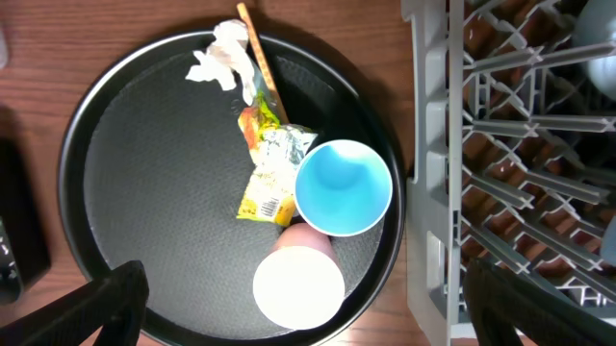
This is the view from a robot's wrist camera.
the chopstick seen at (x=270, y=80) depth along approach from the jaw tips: 22.5 centimetres
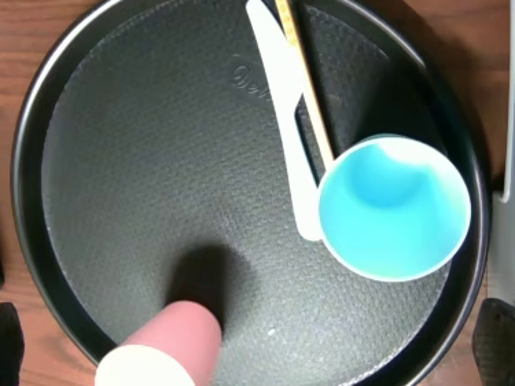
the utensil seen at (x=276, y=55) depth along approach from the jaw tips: 23.4 centimetres
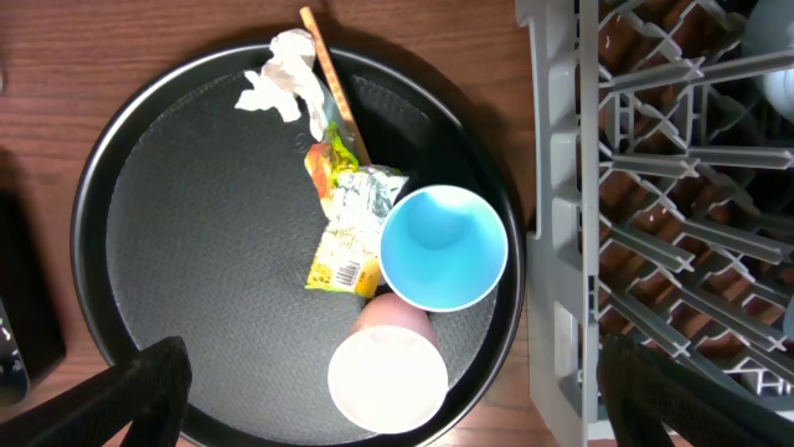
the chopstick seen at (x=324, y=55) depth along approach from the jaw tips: 22.4 centimetres
